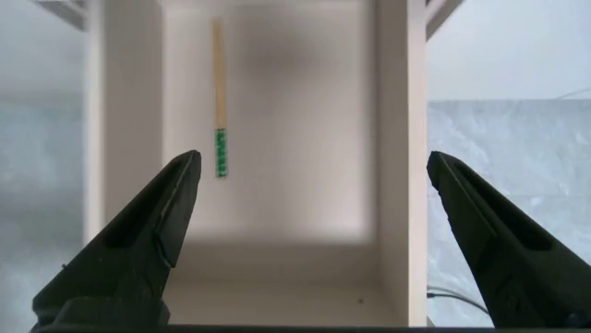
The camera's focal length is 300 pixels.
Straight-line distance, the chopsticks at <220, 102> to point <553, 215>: 865 mm.
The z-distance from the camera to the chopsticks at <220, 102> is 448 mm.
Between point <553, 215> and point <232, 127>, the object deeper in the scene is point <553, 215>.
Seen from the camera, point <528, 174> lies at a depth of 753 mm.
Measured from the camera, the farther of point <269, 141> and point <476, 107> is point <476, 107>.
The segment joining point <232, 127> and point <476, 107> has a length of 624 mm.
